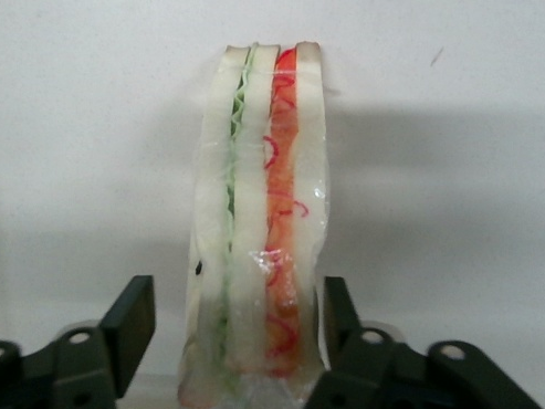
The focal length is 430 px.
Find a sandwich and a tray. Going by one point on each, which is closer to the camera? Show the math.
Sandwich: pixel (253, 217), depth ~ 14.6 cm
Tray: pixel (492, 106), depth ~ 21.2 cm
Depths: 14.6 < 21.2
Closer: sandwich
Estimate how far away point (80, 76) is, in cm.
21.1
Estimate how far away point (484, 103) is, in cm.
21.2
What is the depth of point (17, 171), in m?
0.222
